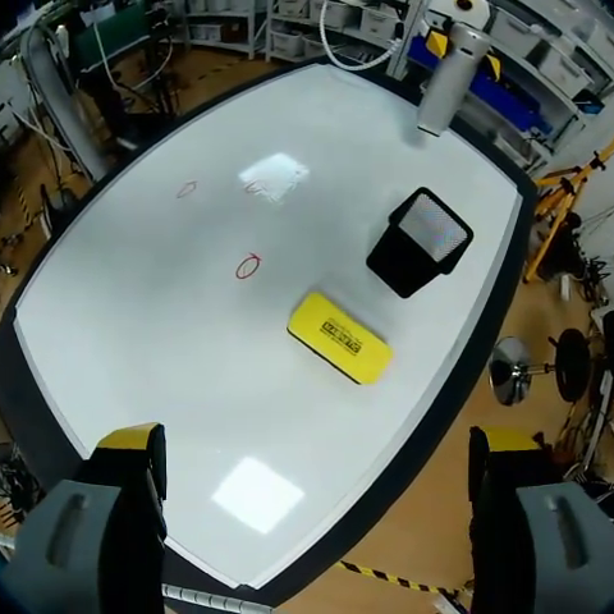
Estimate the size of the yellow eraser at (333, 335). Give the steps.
Real size ≈ 11.0 cm
Endpoints: (298, 308), (382, 372)
Size in the image = √((382 − 298)² + (372 − 308)²) = 106 px
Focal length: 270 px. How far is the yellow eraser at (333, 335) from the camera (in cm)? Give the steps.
Depth = focal length × real size / size in the image = 270 × 11.0 / 106 = 28.0 cm
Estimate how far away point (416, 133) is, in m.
0.419
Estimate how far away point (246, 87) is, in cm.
40.8
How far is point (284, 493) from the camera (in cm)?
25.3
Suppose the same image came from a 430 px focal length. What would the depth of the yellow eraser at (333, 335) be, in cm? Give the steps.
Depth = focal length × real size / size in the image = 430 × 11.0 / 106 = 44.6 cm
